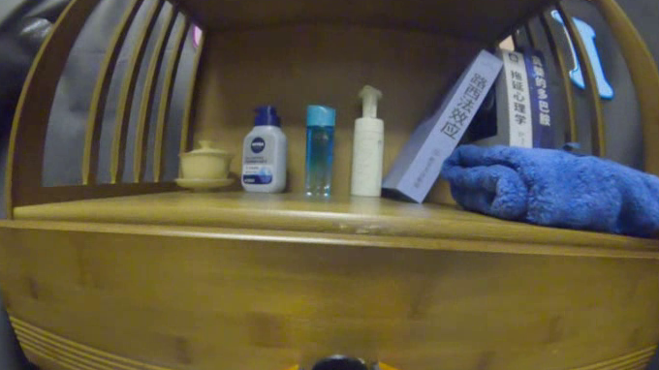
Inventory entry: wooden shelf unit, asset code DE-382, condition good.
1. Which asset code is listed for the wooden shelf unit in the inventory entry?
DE-382
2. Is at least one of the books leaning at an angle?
Yes, one of the books is tilted to the side.
3. If I'm looking through this camera, how far away is the saucer at column 203, row 185 in cm? Answer in JSON.
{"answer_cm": 40.4}
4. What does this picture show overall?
It shows a wooden shelf holding a lidded cup on a saucer, three bottles, some books and a fluffy blue cloth.
5. What is the distance between the camera and the blue cap at column 266, row 116 in cm? Answer in JSON.
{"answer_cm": 42.0}
6. What is the depth value of the drawer at column 332, row 309 in cm? Answer in JSON.
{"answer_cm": 14.2}
7. Tell me how far into the scene point column 494, row 281 sits, measured from the camera. In cm, please. Answer in JSON.
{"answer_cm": 13.9}
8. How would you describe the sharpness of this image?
Slightly soft and blurry
